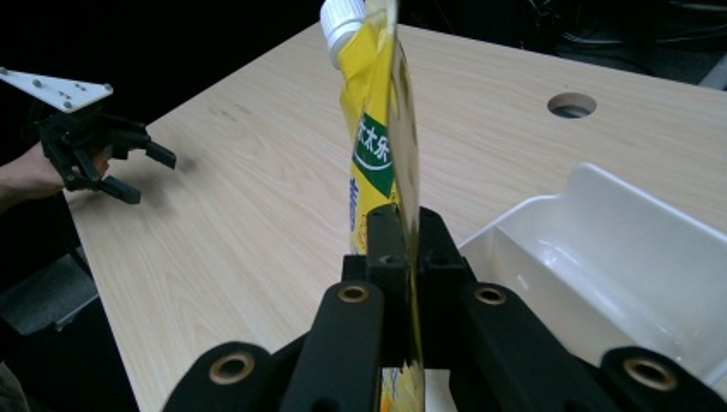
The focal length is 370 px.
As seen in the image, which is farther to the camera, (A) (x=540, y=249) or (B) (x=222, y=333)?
(B) (x=222, y=333)

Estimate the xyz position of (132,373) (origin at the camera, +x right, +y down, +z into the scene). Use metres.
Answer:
(-0.208, 0.152, 0.335)

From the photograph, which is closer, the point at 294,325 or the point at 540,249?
the point at 540,249

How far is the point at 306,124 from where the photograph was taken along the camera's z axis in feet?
1.724

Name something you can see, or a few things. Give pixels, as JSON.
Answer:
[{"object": "pouch", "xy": [376, 146]}]

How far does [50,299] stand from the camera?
4.168 ft

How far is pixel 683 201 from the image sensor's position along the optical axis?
0.307 metres

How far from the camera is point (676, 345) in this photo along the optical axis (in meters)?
0.242

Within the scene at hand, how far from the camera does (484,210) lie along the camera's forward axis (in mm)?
353

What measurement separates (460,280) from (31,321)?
5.402 feet

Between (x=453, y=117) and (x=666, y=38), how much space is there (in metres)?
1.411

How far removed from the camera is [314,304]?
1.095 feet

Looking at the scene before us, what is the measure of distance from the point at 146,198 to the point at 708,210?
0.613 meters

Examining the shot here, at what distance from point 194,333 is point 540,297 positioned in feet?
0.991

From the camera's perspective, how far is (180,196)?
1.615ft

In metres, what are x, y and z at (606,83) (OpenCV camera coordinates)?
(0.279, -0.141, 0.424)

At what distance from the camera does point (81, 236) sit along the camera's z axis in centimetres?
49.2

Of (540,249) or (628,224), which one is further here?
(540,249)
